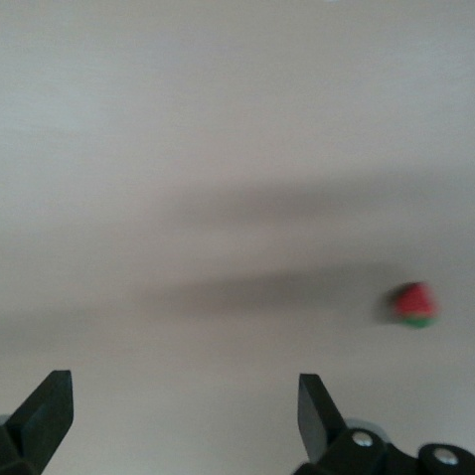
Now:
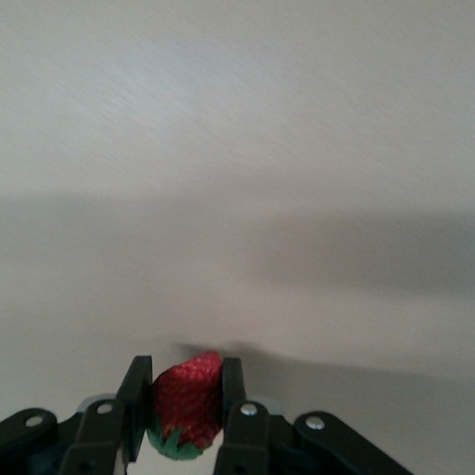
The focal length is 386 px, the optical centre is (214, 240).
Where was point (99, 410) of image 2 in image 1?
on the gripper
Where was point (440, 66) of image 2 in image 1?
[443, 138]
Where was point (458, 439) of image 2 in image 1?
[462, 298]
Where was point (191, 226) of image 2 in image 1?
[335, 223]
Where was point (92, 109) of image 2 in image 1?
[279, 170]
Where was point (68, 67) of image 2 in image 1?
[263, 149]
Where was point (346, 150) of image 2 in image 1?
[407, 177]
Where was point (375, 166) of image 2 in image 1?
[419, 183]
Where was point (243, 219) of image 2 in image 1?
[362, 215]
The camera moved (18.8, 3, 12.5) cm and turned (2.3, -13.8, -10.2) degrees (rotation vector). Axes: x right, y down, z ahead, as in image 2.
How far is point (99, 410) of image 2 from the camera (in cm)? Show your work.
Match in image 1: it moves with the camera, so can't triangulate
Depth by eye ≈ 11.6 cm
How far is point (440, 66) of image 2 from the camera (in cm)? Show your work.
Match in image 1: (443, 138)
Lens distortion: small
With the camera's turn undone = (443, 138) rotated by (-2.3, 13.8, 10.2) degrees = (607, 195)
Parallax in x = 607 - 440 = 167 px
Pixels from centre = 607 - 214 = 393 px
Depth = (focal length * move right - pixels from centre * move ahead) / parallax = (386 * 18.8 - 393 * 12.5) / 167 = (7256.8 - 4912.5) / 167 = 2344.3 / 167 = 14.0 cm
